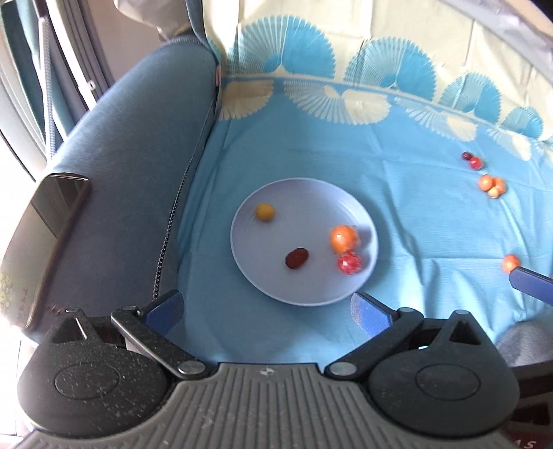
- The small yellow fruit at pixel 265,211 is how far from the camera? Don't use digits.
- Thirty-five centimetres
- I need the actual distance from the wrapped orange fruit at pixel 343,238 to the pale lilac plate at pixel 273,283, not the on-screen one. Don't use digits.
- Ten centimetres
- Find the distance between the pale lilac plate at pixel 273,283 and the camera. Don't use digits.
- Thirty-one centimetres
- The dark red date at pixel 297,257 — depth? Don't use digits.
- Thirty-two centimetres
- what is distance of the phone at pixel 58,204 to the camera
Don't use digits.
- Nineteen centimetres
